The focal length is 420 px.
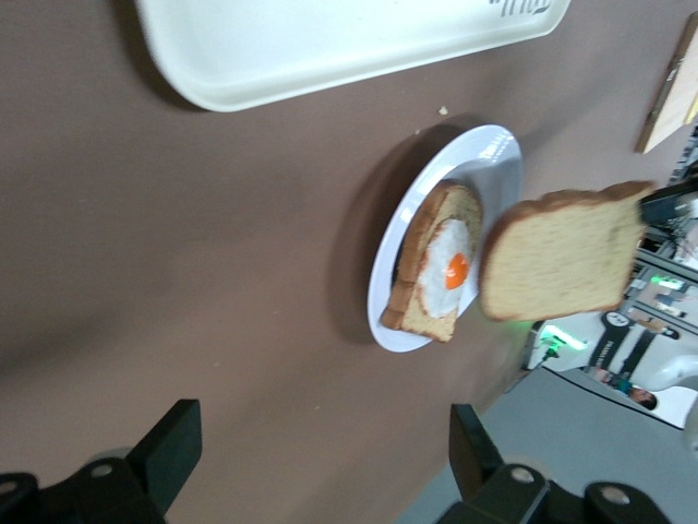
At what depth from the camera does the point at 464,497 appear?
13.2cm

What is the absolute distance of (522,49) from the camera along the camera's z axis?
382mm

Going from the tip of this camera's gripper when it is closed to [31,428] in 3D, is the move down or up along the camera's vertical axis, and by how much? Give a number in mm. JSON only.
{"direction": "down", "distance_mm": 21}

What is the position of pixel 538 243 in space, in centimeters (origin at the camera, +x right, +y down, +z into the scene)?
(17.3, -2.1, 39.2)

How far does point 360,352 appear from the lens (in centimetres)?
41.9

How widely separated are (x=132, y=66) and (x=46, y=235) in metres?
0.082

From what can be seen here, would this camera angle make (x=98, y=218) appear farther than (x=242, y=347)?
No

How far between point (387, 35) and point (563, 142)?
38.0cm

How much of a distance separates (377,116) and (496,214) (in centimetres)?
21.0

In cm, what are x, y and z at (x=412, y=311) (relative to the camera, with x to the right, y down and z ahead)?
(5.0, 3.8, 35.4)

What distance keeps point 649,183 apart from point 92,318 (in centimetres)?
45.5

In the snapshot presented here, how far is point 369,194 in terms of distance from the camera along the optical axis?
0.323 metres

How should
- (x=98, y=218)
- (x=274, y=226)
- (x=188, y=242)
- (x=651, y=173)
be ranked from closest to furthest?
(x=98, y=218) → (x=188, y=242) → (x=274, y=226) → (x=651, y=173)

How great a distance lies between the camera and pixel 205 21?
7.35 inches

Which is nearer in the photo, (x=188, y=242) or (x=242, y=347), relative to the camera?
(x=188, y=242)

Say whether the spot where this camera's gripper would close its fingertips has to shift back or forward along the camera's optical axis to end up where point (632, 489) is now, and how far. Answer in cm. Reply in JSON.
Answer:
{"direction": "back", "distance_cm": 6.7}

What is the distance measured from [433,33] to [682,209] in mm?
263

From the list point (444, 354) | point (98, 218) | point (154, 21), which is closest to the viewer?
point (154, 21)

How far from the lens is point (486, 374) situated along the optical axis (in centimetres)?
78.8

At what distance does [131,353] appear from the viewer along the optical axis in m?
0.238

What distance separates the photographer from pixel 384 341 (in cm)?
37.2

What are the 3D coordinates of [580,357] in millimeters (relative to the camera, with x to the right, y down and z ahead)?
(469, 186, 862)

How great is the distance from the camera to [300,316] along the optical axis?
0.329m

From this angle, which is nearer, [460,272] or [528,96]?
[460,272]

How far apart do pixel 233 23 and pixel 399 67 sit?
0.379 ft

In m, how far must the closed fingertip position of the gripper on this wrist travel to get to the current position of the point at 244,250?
0.135

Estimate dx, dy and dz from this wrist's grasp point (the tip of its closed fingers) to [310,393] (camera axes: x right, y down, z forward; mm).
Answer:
(-28, 54, 224)
